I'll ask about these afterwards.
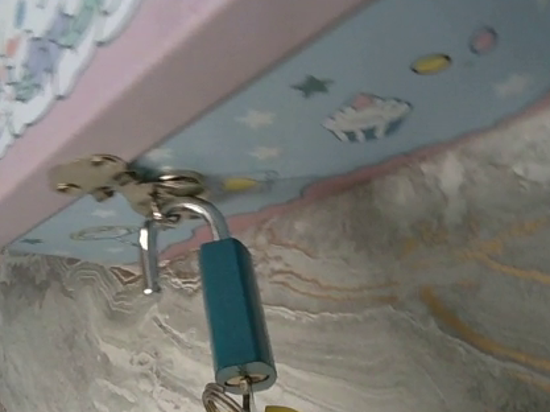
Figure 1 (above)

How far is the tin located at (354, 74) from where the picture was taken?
87 millimetres
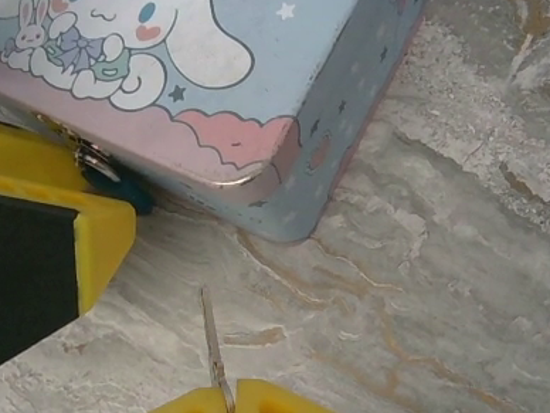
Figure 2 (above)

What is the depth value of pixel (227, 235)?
231 millimetres
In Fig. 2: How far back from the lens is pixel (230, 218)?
221 millimetres
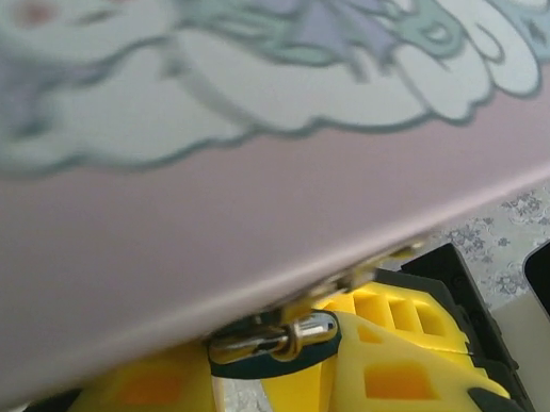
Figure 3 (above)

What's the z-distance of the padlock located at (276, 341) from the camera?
75 millimetres
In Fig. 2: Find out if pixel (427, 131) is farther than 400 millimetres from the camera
no
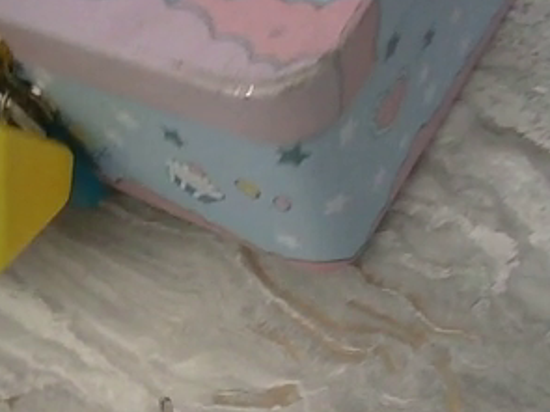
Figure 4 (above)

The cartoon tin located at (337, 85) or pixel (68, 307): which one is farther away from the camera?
pixel (68, 307)
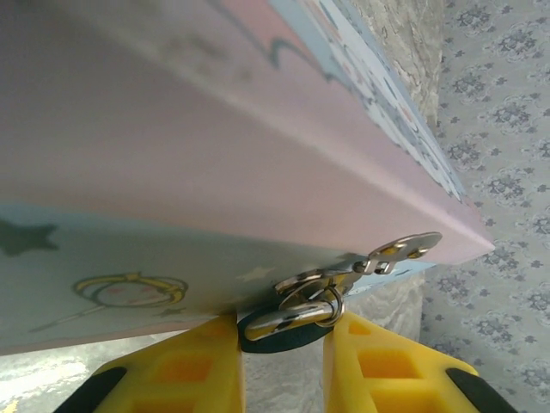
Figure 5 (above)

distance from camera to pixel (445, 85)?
561 millimetres
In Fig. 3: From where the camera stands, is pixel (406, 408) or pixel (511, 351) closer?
pixel (406, 408)
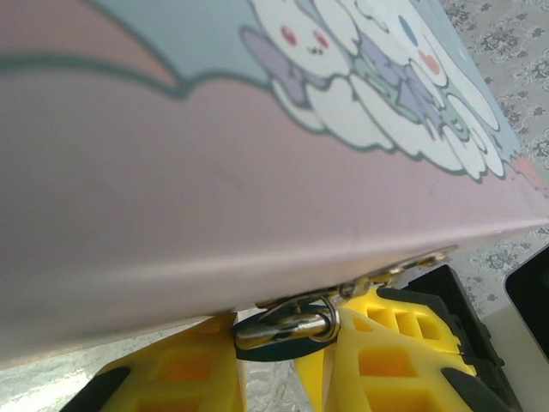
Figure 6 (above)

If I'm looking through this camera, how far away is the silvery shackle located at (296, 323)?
76 millimetres
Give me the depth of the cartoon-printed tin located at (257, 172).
45 millimetres
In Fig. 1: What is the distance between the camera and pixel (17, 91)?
114 millimetres
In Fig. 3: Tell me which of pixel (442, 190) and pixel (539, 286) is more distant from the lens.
pixel (539, 286)
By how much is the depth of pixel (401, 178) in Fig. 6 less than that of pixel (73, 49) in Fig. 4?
69 millimetres
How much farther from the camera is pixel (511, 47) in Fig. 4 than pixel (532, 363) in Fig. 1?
119 millimetres
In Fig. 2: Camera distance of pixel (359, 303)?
209 millimetres
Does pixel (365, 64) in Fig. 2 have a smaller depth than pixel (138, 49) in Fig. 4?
no
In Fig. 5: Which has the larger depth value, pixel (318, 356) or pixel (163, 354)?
pixel (318, 356)
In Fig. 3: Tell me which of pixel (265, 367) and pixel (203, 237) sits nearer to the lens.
pixel (203, 237)
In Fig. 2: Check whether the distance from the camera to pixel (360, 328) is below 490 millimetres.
yes
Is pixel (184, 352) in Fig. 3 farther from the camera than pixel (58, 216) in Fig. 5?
yes
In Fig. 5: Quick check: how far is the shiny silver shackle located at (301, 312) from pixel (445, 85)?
610 millimetres
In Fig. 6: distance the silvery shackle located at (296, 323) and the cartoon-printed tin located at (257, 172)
44 millimetres
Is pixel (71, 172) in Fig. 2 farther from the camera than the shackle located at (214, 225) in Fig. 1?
yes
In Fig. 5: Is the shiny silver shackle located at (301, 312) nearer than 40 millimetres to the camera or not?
no
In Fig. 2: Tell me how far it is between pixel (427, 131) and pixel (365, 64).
47 millimetres
